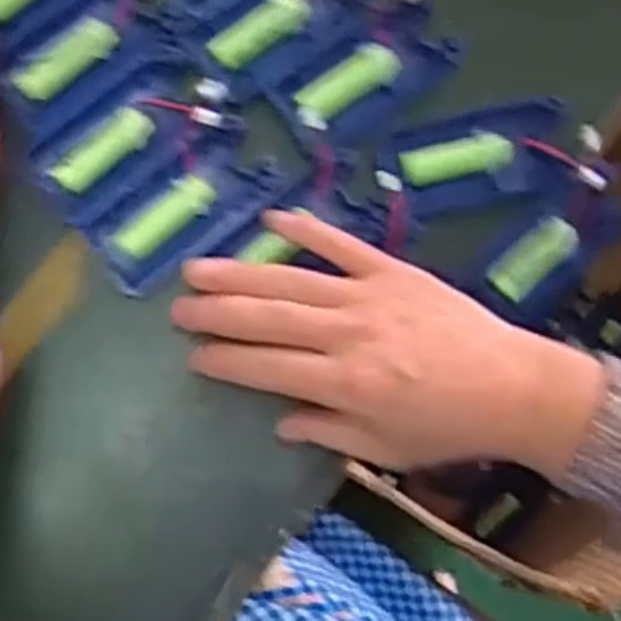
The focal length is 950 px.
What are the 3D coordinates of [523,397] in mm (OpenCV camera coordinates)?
(86, 35, 391)

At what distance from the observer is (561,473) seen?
0.389 m

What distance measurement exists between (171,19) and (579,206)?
0.711 feet

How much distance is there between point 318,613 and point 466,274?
0.650 feet

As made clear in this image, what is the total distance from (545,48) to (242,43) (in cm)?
17.0

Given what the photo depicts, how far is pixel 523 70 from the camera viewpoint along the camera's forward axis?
20.49 inches

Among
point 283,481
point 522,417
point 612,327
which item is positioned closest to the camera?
point 522,417

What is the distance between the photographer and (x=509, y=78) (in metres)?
0.528

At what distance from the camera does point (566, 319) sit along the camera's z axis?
2.745 feet

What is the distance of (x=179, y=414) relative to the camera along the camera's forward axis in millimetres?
460

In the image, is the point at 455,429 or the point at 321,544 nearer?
the point at 455,429

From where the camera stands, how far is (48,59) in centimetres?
44.4

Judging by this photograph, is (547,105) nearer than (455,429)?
No

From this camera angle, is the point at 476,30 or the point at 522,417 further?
the point at 476,30

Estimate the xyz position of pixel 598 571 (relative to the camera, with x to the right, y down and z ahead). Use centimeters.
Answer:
(20.0, 18.2, 68.1)

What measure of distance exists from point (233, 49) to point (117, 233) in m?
0.104

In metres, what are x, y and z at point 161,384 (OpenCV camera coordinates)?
(-0.072, 0.036, 0.461)

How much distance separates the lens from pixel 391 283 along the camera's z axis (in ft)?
1.354

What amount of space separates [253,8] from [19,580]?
29.5cm

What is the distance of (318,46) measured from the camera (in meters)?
0.454

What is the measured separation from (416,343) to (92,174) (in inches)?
6.74

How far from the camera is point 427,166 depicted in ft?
1.483

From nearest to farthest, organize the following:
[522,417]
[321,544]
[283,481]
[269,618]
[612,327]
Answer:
[522,417] → [283,481] → [269,618] → [321,544] → [612,327]
